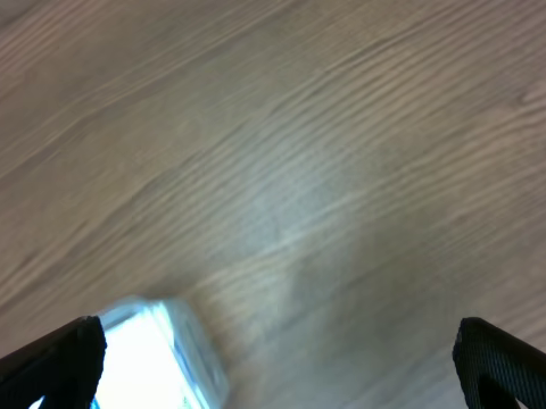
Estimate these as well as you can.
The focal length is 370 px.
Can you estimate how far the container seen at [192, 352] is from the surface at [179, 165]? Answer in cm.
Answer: 19.3
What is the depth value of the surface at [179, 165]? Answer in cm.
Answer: 39.1
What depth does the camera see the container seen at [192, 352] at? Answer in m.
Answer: 0.370
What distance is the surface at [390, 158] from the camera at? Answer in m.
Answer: 0.364
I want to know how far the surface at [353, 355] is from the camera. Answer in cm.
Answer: 35.1
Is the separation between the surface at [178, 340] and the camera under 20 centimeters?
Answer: no
